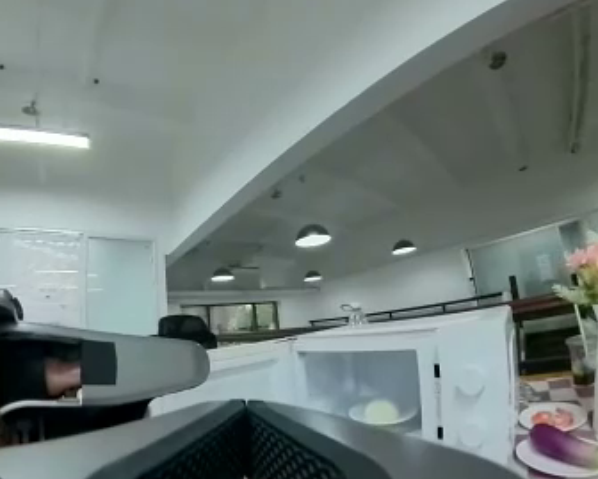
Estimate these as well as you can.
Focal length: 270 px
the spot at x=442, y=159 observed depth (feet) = 12.8
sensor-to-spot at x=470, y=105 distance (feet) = 9.5
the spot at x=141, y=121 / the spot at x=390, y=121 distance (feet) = 10.0
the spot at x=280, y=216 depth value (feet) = 16.4
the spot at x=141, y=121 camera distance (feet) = 9.6
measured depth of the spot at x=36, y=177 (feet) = 8.3
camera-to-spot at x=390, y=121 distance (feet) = 10.4
